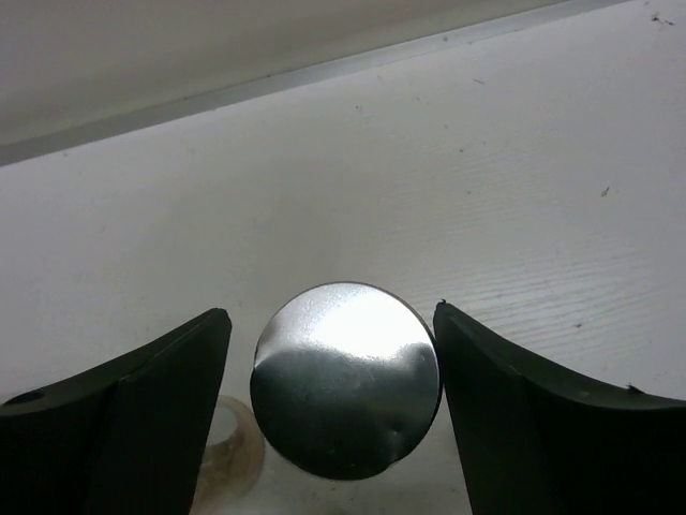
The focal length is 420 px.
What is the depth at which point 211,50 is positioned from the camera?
0.331m

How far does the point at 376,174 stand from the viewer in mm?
303

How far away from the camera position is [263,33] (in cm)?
32.2

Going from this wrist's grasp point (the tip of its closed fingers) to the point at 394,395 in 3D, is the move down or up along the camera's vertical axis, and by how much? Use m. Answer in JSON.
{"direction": "down", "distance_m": 0.018}

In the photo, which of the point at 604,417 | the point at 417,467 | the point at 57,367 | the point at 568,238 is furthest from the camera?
the point at 57,367

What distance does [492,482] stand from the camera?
3.65 inches

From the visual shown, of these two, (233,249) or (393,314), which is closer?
(393,314)

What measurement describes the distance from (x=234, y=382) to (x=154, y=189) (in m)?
0.165

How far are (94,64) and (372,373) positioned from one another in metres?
0.344

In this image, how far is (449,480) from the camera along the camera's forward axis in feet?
0.802

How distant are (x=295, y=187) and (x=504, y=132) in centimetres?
15.4

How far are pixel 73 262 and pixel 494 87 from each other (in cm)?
34.6

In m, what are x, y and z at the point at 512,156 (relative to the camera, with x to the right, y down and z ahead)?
(0.117, -0.073, 0.291)

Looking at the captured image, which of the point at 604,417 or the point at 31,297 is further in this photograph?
the point at 31,297

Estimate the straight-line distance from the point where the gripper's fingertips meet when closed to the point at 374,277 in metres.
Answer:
0.137

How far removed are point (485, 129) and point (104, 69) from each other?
0.298 m

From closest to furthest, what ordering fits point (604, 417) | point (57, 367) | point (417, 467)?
point (604, 417)
point (417, 467)
point (57, 367)

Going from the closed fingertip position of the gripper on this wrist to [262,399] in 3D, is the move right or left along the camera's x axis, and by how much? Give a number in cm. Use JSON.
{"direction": "left", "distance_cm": 1.9}

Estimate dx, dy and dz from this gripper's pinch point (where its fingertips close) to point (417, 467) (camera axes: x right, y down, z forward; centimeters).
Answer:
(4.8, 10.3, 10.0)

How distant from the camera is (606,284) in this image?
0.259 metres

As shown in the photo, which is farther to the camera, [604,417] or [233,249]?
[233,249]

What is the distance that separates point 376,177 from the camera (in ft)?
0.994

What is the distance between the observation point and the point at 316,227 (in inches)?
11.79

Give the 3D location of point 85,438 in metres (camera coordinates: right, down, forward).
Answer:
(-0.042, 0.029, 0.067)

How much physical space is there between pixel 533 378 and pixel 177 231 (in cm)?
29.0

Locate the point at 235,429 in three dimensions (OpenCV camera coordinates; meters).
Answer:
(-0.071, 0.108, 0.270)

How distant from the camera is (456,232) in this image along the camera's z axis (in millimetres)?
283
